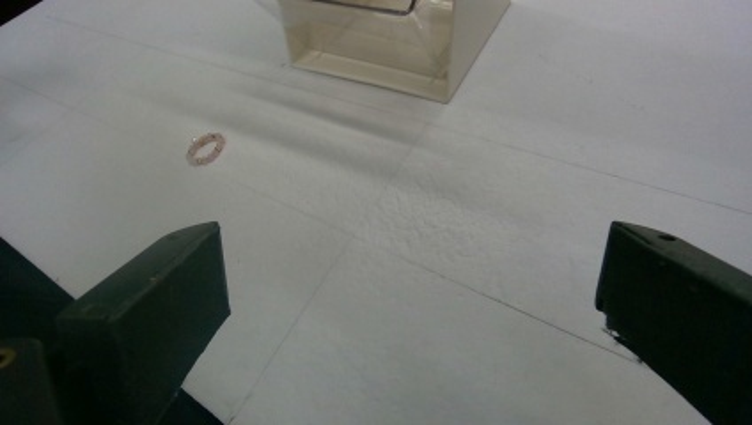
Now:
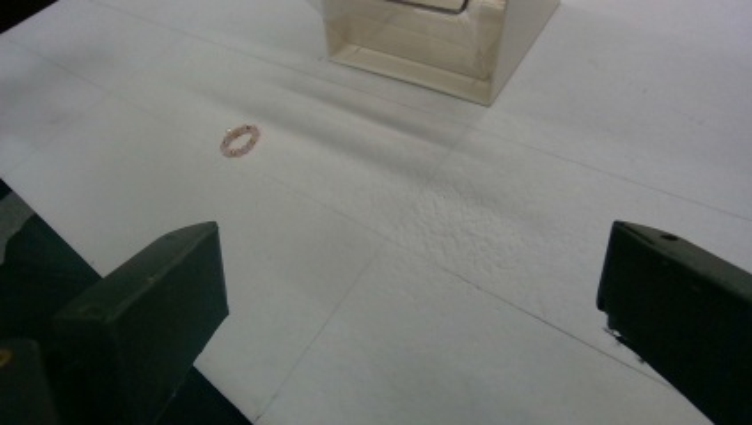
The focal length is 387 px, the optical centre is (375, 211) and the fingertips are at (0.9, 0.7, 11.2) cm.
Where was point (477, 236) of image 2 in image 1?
[440, 227]
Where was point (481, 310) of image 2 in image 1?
[445, 298]
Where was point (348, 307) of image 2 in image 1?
[317, 304]
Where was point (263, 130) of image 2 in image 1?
[228, 137]
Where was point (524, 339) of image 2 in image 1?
[486, 322]
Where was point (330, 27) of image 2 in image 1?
[291, 34]
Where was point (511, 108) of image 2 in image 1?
[468, 104]
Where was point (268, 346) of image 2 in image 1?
[240, 348]
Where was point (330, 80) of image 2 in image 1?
[293, 86]
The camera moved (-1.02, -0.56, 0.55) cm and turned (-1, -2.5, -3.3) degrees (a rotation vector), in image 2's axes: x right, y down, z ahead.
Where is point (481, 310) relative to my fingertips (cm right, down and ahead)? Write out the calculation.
In image 1: (445, 298)
Lens distortion: small
Without the rotation = (445, 298) rotated by (1, 2.5, 3.3) degrees = (457, 296)
Shift in x = 457 - 481 = -24 px
Pixels from centre = 457 - 375 = 82 px
Depth = (focal length · move right - pixels from centre · move ahead) / shift = (387 · (-1.02) - 82 · 0.55) / (-24) = (-394.74 - 45.1) / (-24) = -439.84 / (-24) = 18.3 cm
Right of the camera = (x - centre x) · depth / focal length = (481 - 375) · 18.3 / 387 = 5.0 cm
Down from the camera = (y - centre y) · depth / focal length = (310 - 211) · 18.3 / 387 = 4.7 cm
From the fingertips = (right, down, depth) - fingertips = (5.0, 4.7, 18.3) - (0.9, 0.7, 11.2) = (4.1, 4.0, 7.1) cm
If I closed now, would that point be between the fingertips? no
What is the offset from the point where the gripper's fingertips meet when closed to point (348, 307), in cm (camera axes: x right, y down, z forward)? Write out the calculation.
In image 1: (317, 304)
Lens distortion: small
Without the rotation = (317, 304) rotated by (1, 2.5, 3.3) degrees = (329, 293)
Shift in x = 329 - 348 = -19 px
Pixels from centre = 329 - 375 = -46 px
Depth = (focal length · move right - pixels from centre · move ahead) / shift = (387 · (-1.02) - (-46) · 0.55) / (-19) = (-394.74 - (-25.3)) / (-19) = -369.44 / (-19) = 19.4 cm
Right of the camera = (x - centre x) · depth / focal length = (348 - 375) · 19.4 / 387 = -1.4 cm
Down from the camera = (y - centre y) · depth / focal length = (307 - 211) · 19.4 / 387 = 4.8 cm
From the fingertips = (right, down, depth) - fingertips = (-1.4, 4.8, 19.4) - (0.9, 0.7, 11.2) = (-2.3, 4.1, 8.2) cm
If I closed now, would that point be between the fingertips? no
